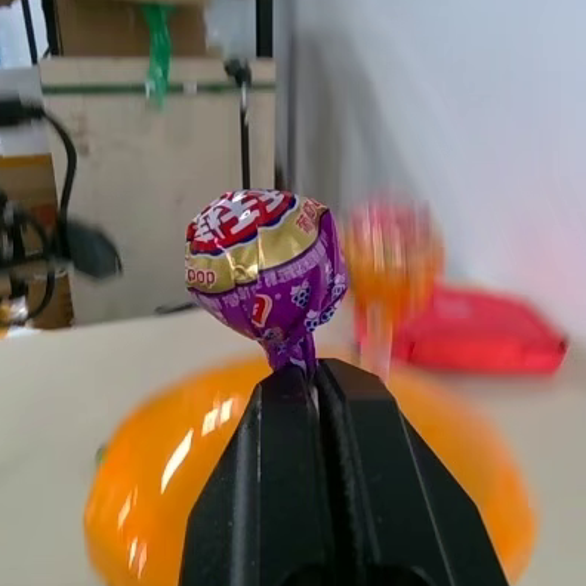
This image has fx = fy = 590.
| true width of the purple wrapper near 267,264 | 0.029 meters. |
